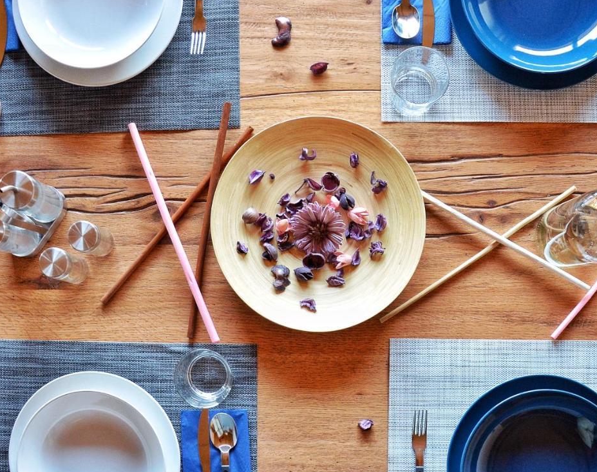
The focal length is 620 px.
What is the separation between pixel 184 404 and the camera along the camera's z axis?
1.26 metres

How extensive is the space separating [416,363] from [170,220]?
566 millimetres

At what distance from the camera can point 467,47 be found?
1.22 meters

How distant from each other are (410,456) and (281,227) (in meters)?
0.52

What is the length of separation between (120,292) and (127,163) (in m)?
0.26

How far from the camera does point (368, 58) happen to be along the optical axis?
1.25m

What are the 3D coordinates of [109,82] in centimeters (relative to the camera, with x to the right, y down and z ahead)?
(-38, -31, 126)

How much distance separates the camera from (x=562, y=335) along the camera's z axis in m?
1.23

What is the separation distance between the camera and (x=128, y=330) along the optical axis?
1.27 metres

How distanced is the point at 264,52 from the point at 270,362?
2.05ft

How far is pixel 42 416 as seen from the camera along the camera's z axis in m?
1.21

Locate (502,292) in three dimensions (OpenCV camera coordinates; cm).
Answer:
(41, 11, 124)

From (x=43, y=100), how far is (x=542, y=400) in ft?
3.79

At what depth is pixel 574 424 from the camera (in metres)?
1.19

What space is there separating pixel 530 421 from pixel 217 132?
33.1 inches

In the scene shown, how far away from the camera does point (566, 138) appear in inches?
49.0

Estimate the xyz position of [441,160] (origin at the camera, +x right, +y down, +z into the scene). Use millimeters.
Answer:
(288, -152, 1247)

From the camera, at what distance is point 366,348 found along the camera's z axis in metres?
1.25
